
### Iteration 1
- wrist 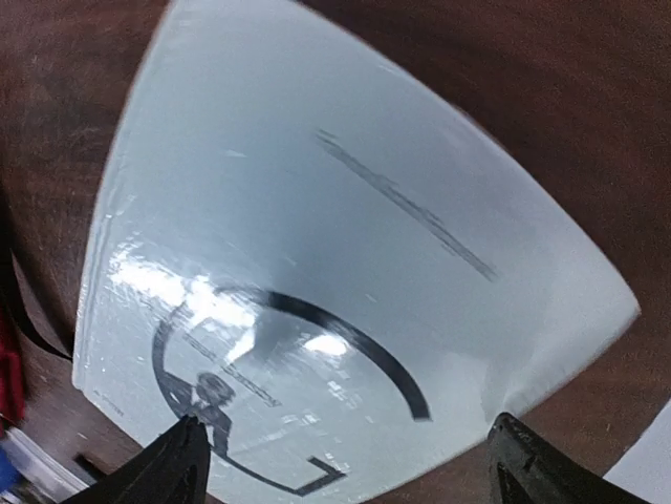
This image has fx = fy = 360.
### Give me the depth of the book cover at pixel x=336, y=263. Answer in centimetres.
10.9 centimeters.

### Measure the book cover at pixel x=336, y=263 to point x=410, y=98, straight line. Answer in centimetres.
5.3 centimeters.

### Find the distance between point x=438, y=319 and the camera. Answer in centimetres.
10.9 centimeters.


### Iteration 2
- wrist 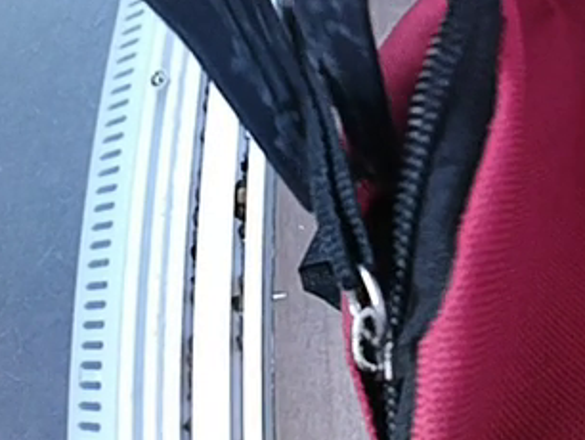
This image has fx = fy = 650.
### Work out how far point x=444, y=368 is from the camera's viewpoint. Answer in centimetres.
7.6 centimeters.

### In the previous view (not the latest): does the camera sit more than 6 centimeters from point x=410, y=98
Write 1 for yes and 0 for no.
1

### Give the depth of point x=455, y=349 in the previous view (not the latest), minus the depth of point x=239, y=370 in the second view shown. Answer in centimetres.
-18.2 centimeters.

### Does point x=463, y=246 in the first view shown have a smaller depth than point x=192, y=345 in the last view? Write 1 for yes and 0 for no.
1

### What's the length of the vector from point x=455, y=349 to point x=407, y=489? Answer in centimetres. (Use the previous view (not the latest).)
9.9 centimeters.

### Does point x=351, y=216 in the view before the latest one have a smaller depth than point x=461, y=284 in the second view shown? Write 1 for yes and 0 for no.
0

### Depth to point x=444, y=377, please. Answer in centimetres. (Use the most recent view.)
7.6 centimeters.

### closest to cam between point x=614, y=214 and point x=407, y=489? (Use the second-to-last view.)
Point x=614, y=214.

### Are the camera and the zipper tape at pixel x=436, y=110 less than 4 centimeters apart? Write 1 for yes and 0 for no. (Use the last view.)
0

